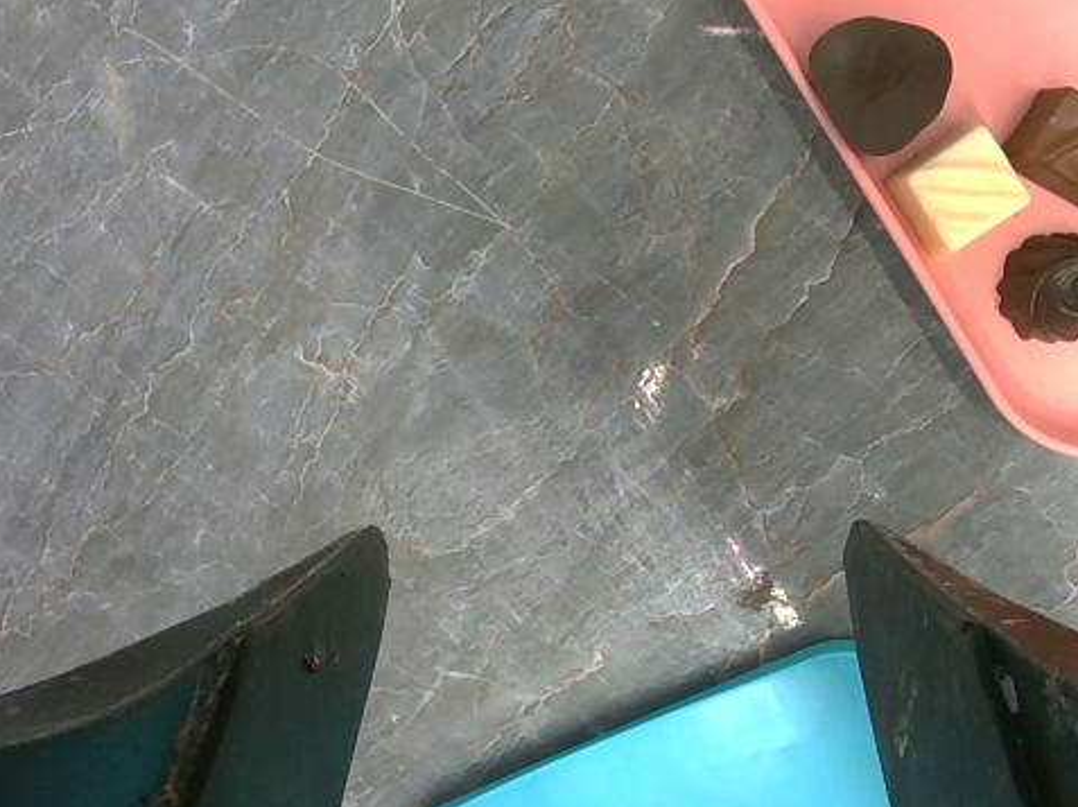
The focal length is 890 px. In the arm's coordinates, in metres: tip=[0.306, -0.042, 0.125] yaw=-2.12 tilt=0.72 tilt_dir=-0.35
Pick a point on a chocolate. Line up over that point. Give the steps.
Chocolate: at (880, 75)
Spot straight below the gripper: (684, 431)
Gap right in the image ≈ 0.049 m
Gap up in the image ≈ 0.092 m
Image right, in the arm's axes = (cos(yaw), sin(yaw)) = (cos(-2.12), sin(-2.12)) = (-0.522, -0.853)
Image up, in the arm's axes = (-sin(yaw), cos(yaw)) = (0.853, -0.522)
Move = gap right * image right + gap up * image up = 0.049 * (-0.522, -0.853) + 0.092 * (0.853, -0.522) = (0.053, -0.090) m
Goal = tip + move = (0.306, -0.042) + (0.053, -0.090) = (0.359, -0.132) m
Distance to move = sqrt(0.053^2 + (-0.090)^2) = 0.104 m
Lined up already (within 0.02 m)? 0.104 >= 0.02, so no
